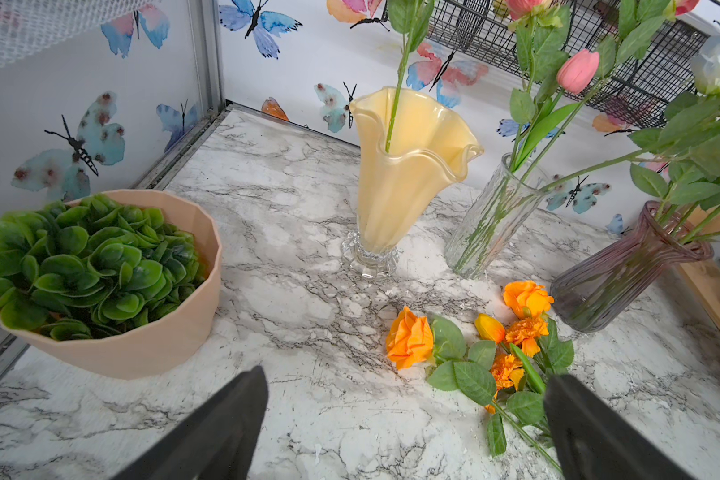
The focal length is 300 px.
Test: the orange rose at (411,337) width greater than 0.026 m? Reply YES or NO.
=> YES
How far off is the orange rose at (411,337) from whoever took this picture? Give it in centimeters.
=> 35.6 cm
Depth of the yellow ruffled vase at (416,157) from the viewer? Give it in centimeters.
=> 28.0 cm
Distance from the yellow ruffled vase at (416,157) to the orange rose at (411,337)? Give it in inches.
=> 7.8 in
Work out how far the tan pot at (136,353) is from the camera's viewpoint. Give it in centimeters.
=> 23.2 cm
